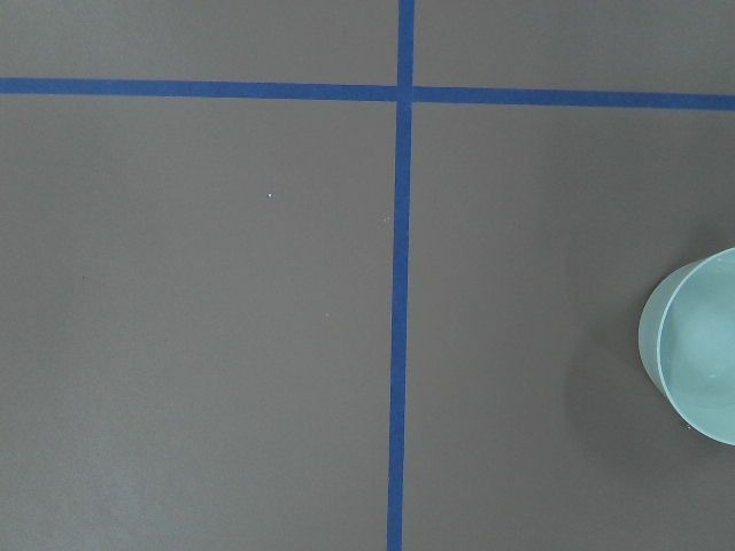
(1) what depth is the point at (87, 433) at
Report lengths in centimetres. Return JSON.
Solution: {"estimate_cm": 35.6}
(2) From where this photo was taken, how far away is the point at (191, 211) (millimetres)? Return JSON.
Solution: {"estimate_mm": 347}
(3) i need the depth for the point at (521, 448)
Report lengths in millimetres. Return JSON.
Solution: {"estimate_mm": 358}
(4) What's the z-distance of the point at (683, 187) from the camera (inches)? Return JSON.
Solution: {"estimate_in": 13.7}
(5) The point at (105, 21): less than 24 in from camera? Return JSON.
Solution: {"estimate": true}
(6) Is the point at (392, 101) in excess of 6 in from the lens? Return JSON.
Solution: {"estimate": true}
